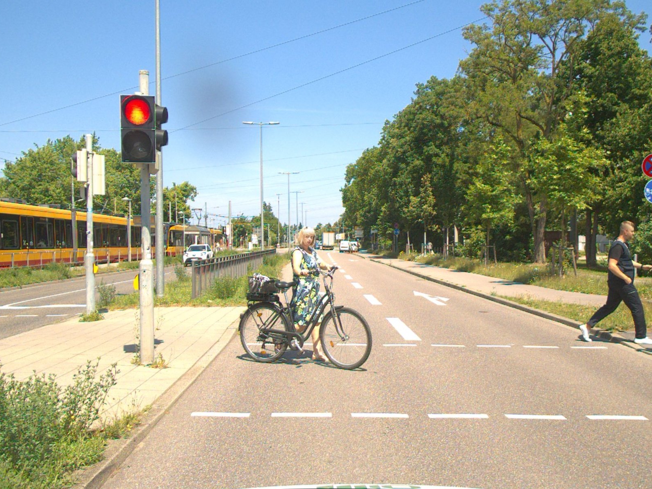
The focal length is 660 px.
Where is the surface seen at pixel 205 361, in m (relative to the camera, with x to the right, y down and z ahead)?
(-1.50, 1.39, 8.22)

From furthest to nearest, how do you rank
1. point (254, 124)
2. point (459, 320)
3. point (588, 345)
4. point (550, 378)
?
point (254, 124)
point (459, 320)
point (588, 345)
point (550, 378)

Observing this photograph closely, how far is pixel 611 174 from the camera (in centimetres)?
3284

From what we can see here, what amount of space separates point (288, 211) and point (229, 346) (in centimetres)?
6166

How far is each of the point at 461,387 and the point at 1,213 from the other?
28.2 metres

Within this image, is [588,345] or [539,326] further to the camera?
[539,326]

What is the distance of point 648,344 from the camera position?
32.3 ft

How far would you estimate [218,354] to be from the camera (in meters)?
8.72

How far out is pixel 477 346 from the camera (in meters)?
9.73

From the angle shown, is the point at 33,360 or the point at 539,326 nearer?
the point at 33,360

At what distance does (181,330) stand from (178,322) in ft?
3.00

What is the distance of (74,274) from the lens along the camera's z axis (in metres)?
30.3

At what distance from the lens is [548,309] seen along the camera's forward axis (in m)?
14.1

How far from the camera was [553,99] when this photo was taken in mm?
35036

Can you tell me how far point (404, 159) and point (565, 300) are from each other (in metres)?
45.0

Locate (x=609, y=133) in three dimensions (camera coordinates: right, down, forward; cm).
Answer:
(1562, -583, 3607)

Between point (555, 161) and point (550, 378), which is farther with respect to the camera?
point (555, 161)

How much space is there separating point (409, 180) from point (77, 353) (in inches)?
2053

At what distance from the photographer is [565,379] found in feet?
24.5

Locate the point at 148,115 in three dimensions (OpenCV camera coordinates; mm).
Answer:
(-2022, -1406, 7515)

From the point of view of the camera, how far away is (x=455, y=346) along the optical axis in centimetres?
972

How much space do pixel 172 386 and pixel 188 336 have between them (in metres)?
3.23

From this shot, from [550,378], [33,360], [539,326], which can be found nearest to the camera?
[550,378]
